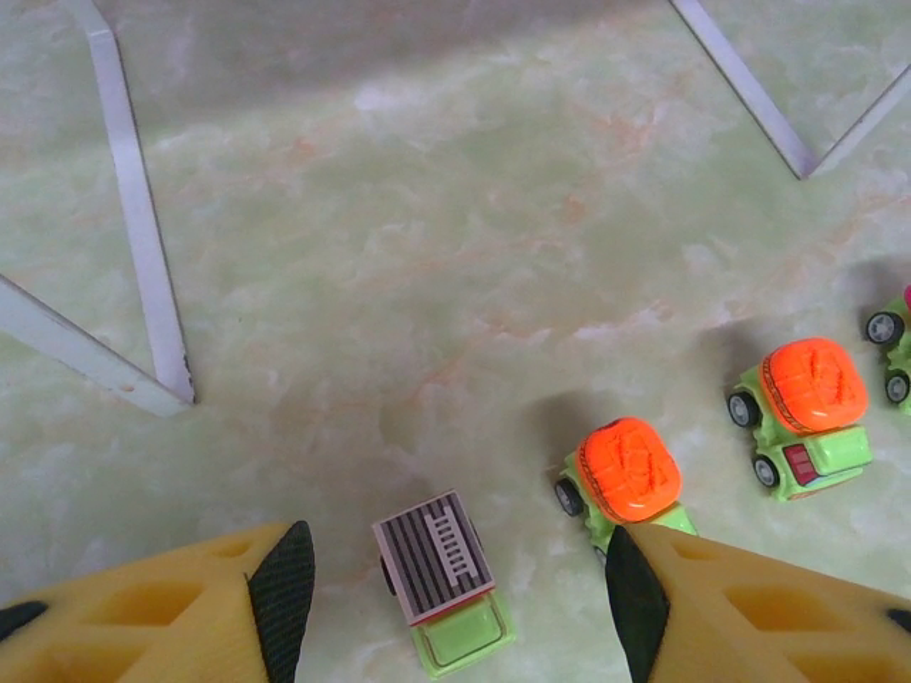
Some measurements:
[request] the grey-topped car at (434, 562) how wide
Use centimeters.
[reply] That'd be about 2.6 centimeters.
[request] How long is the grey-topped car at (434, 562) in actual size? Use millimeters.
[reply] It's 45 millimeters long.
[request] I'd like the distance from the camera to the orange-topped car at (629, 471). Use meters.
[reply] Roughly 0.164 meters.
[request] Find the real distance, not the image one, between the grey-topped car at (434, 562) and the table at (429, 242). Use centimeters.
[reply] Estimated: 12.9 centimeters.
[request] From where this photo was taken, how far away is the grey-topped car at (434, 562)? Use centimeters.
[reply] About 15.3 centimeters from the camera.
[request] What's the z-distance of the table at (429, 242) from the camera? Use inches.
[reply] Around 9.2 inches.
